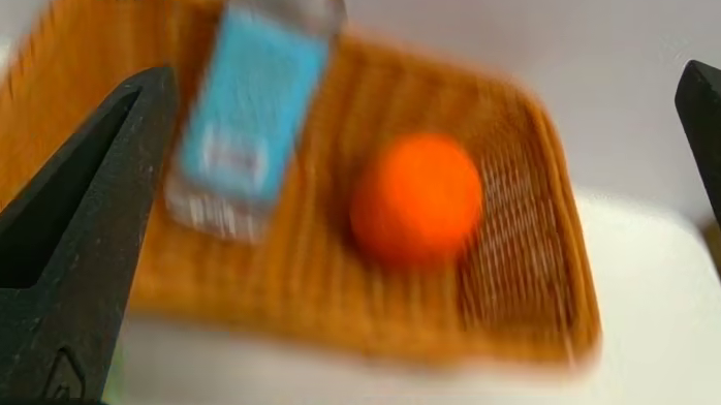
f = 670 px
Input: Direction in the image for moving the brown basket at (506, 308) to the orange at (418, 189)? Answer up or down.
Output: up
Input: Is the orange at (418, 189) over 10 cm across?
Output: no
